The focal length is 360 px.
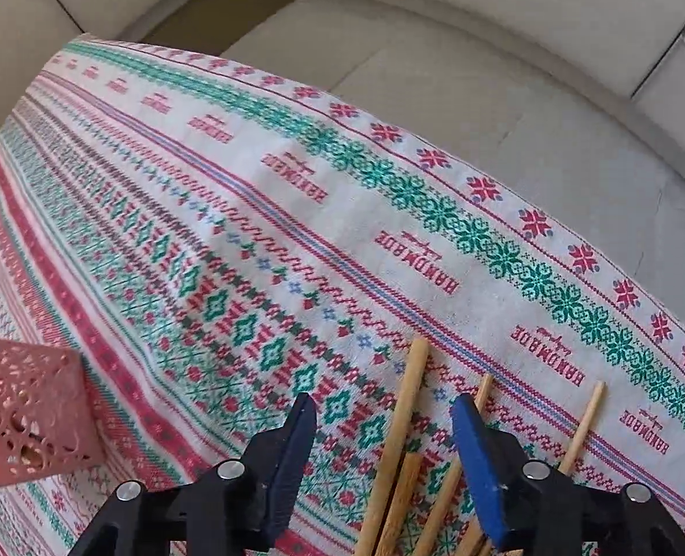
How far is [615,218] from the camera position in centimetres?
44.5

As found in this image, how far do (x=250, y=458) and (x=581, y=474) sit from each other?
0.135 metres

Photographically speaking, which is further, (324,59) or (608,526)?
(324,59)

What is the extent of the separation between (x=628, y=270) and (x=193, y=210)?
22.53 inches

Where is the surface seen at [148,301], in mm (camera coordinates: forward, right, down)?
(164, -100, 9)

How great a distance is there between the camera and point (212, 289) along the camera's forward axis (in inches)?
6.15

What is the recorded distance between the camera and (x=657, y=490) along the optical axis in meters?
0.098

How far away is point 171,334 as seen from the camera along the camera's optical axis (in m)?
0.155

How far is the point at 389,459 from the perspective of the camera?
12.5 cm

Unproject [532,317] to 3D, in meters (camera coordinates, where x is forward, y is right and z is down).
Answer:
(0.132, 0.078, 0.015)

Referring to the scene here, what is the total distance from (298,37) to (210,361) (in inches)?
28.24

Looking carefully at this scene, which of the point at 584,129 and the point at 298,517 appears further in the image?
the point at 584,129

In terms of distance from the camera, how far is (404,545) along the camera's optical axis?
0.117 m

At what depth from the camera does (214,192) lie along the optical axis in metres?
0.170

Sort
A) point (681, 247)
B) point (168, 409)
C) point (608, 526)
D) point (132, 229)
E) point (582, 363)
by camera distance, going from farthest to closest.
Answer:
point (681, 247) > point (132, 229) > point (168, 409) > point (582, 363) > point (608, 526)

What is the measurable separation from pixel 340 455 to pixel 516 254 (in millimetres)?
113

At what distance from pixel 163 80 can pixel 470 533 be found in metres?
0.328

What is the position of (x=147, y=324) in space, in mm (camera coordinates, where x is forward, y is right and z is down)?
(160, -99, 21)

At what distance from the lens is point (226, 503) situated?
6.4 cm

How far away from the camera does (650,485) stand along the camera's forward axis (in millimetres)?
100

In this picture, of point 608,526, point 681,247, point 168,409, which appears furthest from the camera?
point 681,247

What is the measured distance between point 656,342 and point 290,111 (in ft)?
0.719

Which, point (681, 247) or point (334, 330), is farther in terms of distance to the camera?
point (681, 247)
